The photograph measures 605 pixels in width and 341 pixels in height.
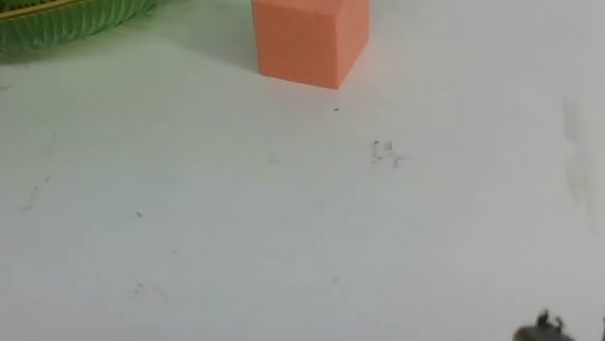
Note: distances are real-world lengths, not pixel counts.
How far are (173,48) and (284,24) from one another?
2.48 inches

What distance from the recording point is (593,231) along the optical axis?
28.6 cm

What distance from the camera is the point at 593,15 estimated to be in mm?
369

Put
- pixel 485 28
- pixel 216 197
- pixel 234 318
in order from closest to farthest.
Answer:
1. pixel 234 318
2. pixel 216 197
3. pixel 485 28

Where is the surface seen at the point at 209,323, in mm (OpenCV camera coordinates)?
(-29, 47, 270)

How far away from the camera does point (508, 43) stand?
35.9cm

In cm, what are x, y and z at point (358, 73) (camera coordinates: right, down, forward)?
(2.2, -3.8, 35.3)

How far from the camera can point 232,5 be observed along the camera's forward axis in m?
0.396

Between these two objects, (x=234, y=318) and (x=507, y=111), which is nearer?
(x=234, y=318)

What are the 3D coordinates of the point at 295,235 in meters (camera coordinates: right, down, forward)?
(-0.002, 0.022, 0.293)

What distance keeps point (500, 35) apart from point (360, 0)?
6.0cm

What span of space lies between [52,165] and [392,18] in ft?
0.508

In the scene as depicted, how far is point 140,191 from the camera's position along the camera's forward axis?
1.031 ft

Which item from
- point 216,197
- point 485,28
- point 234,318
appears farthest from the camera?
point 485,28

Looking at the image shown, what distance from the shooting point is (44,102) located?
1.164 feet

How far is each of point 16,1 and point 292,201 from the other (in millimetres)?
189

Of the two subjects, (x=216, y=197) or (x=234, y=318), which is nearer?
(x=234, y=318)

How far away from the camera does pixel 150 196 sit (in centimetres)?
31.2

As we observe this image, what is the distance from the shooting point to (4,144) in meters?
0.338

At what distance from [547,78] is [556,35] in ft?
0.092

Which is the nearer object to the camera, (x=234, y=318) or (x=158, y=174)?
(x=234, y=318)

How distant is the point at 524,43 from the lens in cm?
35.8

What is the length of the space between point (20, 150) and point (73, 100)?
0.106 feet
